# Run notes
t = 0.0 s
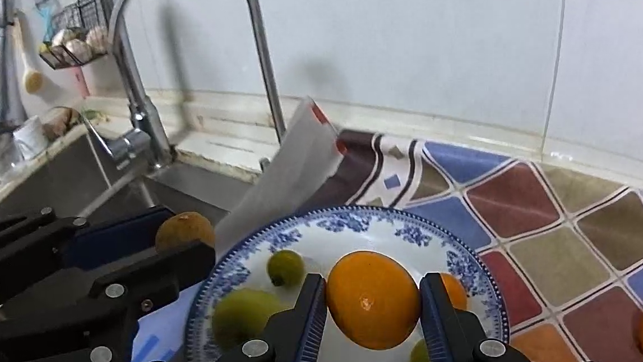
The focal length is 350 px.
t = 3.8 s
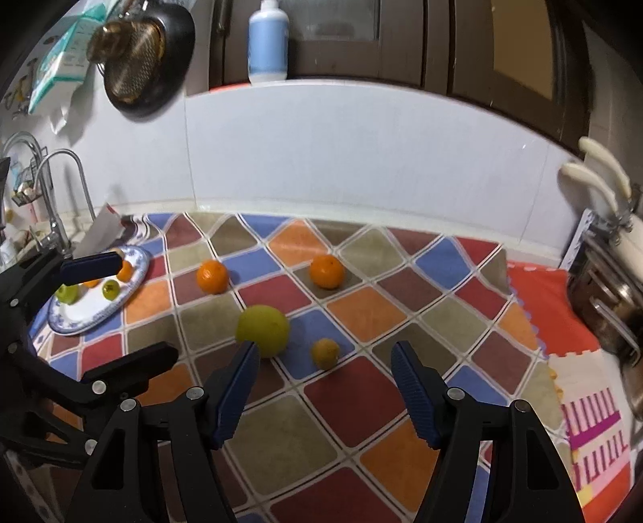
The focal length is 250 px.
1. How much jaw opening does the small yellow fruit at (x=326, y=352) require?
around 2.5 cm
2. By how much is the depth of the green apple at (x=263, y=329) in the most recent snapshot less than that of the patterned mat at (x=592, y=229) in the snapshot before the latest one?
6.0 cm
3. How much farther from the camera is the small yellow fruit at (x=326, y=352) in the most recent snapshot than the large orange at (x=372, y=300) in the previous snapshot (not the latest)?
9.5 cm
